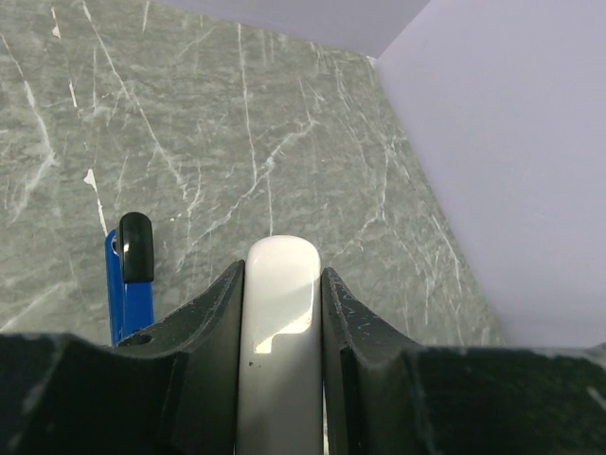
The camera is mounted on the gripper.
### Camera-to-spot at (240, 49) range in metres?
0.593 m

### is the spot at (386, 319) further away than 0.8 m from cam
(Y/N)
N

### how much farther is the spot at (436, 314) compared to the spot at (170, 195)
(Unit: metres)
0.170 m

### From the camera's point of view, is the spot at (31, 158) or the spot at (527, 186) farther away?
The spot at (527, 186)

